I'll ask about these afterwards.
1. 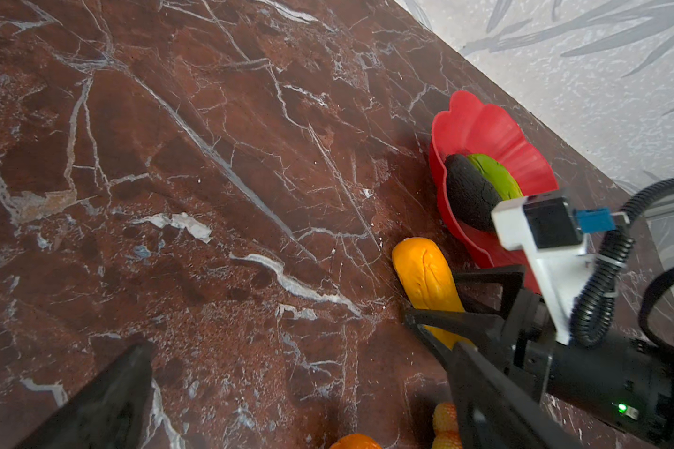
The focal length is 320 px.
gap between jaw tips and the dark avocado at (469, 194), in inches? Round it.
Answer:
Something like 13 in.
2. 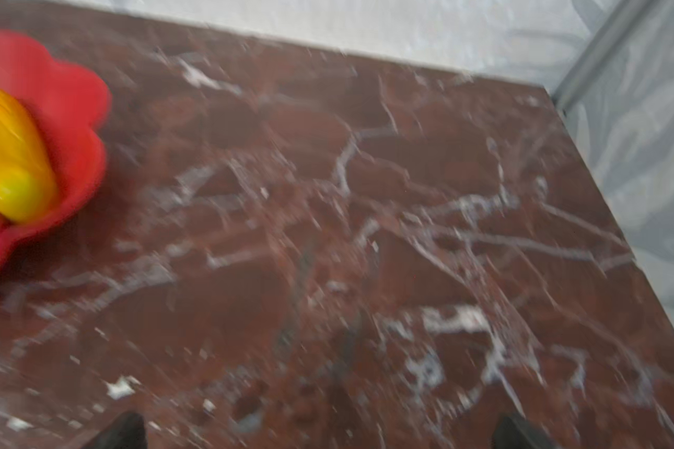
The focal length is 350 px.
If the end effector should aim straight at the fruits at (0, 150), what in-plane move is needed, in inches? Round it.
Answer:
8 in left and 1 in up should do it.
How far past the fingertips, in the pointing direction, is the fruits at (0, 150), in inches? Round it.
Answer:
Close to 7 in.
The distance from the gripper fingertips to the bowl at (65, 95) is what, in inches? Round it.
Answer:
About 12 in.
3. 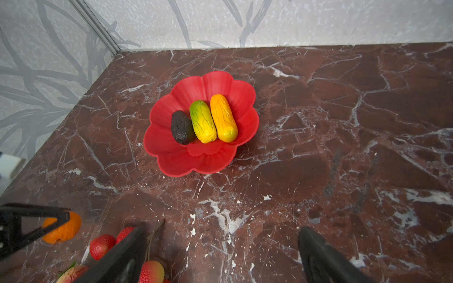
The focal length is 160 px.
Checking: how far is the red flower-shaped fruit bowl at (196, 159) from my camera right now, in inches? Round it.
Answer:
The camera is 13 in from the red flower-shaped fruit bowl at (196, 159).
